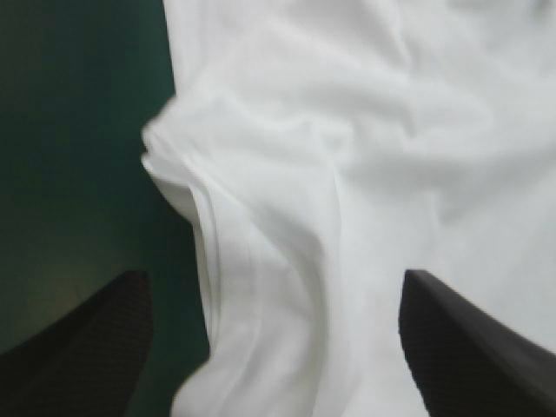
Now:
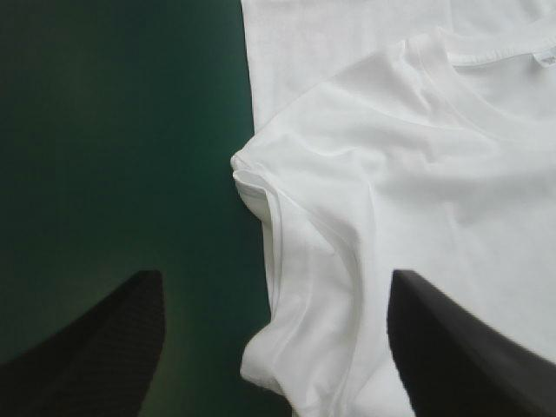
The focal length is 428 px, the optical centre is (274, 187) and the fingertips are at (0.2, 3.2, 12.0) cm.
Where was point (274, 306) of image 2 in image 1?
[214, 338]
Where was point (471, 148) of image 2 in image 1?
[460, 117]
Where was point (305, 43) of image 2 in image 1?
out of view
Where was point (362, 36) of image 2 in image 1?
out of view
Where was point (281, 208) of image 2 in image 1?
[214, 210]
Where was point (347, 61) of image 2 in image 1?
out of view
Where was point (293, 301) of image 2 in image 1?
[237, 330]
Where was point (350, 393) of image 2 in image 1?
out of view
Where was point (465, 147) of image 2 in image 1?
[453, 116]
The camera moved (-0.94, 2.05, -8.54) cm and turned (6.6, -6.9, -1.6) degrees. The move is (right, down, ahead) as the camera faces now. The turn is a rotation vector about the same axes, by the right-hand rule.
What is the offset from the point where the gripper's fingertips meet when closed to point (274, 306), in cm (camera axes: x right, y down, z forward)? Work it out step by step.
In image 1: (214, 338)
Lens distortion: small
With the camera's turn undone = (214, 338) rotated by (-6.6, 6.9, 1.6) degrees = (259, 393)
Parallax in y = 393 − 306 = 87 px
Pixels from centre = 393 − 187 = 206 px
Depth = (focal length × move down − pixels from centre × move ahead) / parallax = (428 × 2.05 − 206 × (-8.54)) / 87 = (877.4 − (-1759.24)) / 87 = 2636.64 / 87 = 30.3 cm
Right of the camera = (x − centre x) × depth / focal length = (274 − 274) × 30.3 / 428 = 0.0 cm
Down from the camera = (y − centre y) × depth / focal length = (306 − 187) × 30.3 / 428 = 8.4 cm
From the fingertips = (right, down, depth) − fingertips = (0.0, 8.4, 30.3) − (0.2, 3.2, 12.0) = (-0.2, 5.2, 18.3) cm
Between the fingers? no
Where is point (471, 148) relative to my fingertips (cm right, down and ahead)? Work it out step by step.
In image 1: (460, 117)
Lens distortion: small
With the camera's turn undone = (460, 117) rotated by (-6.6, 6.9, 1.6) degrees = (524, 170)
Parallax in x = 524 − 471 = 53 px
Pixels from centre = 524 − 274 = 250 px
Depth = (focal length × move right − pixels from centre × move ahead) / parallax = (428 × (-0.94) − 250 × (-8.54)) / 53 = (-402.32 − (-2135)) / 53 = 1732.68 / 53 = 32.7 cm
Right of the camera ≈ 14.9 cm
Down from the camera ≈ -3.0 cm
From the fingertips = (right, down, depth) − fingertips = (14.9, -3.0, 32.7) − (0.2, 3.2, 12.0) = (14.7, -6.2, 20.7) cm
Between the fingers? no
